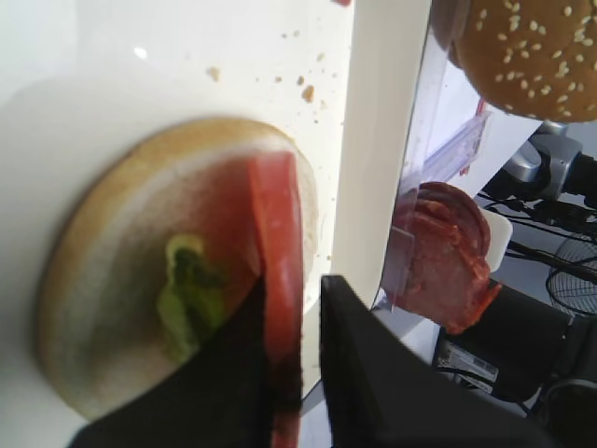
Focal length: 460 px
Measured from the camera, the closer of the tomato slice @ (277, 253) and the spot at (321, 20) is the tomato slice @ (277, 253).
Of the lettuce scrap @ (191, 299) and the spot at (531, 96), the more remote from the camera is the spot at (531, 96).
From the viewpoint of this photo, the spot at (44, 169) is 9.2 centimetres away.
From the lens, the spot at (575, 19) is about 14.0 centimetres away.
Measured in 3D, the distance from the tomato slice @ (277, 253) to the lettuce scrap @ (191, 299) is 3.3 centimetres.
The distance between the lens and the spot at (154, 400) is 6.4 centimetres.
